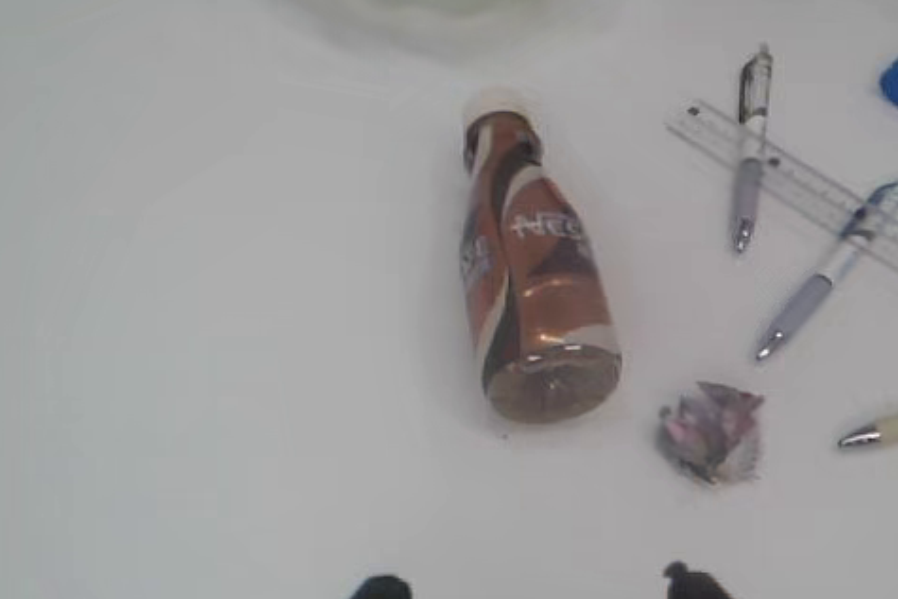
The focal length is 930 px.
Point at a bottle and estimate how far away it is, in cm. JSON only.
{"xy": [547, 350], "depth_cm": 34.9}
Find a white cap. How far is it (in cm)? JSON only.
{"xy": [488, 101], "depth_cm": 43.7}
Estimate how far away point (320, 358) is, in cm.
40.3
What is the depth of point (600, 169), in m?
0.471
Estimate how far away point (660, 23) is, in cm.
53.1
